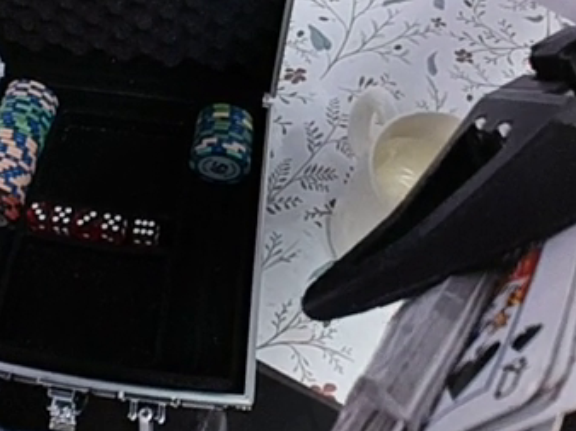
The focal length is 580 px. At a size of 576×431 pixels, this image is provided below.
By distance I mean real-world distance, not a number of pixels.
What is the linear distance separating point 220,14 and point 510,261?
27.4 cm

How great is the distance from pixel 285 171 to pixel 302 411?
168mm

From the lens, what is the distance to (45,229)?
13.51 inches

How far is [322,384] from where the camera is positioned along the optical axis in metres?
0.340

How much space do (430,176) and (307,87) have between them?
1.042 ft

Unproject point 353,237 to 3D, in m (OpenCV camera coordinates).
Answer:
(0.039, 0.014, 0.350)

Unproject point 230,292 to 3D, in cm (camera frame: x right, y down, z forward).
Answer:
(-3.3, 4.5, 33.9)

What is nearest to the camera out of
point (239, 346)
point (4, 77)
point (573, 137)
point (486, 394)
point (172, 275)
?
point (486, 394)

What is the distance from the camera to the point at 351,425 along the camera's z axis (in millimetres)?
89

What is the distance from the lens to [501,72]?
1.618 feet

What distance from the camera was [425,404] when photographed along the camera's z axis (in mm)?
83

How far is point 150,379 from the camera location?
0.292 m

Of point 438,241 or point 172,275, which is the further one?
point 172,275

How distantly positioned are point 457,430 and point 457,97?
1.422 feet

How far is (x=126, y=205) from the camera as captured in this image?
14.36 inches

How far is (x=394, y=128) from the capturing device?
13.15 inches

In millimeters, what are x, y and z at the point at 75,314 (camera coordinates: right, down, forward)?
(-125, 60, 327)

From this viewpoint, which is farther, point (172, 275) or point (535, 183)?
point (172, 275)

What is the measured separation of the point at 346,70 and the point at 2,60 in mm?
271

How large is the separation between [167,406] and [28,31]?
0.849 feet

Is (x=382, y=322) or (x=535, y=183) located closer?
(x=535, y=183)

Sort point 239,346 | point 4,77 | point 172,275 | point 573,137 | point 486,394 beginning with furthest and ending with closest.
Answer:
point 4,77 > point 172,275 > point 239,346 > point 573,137 > point 486,394

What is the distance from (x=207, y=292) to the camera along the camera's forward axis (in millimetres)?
343
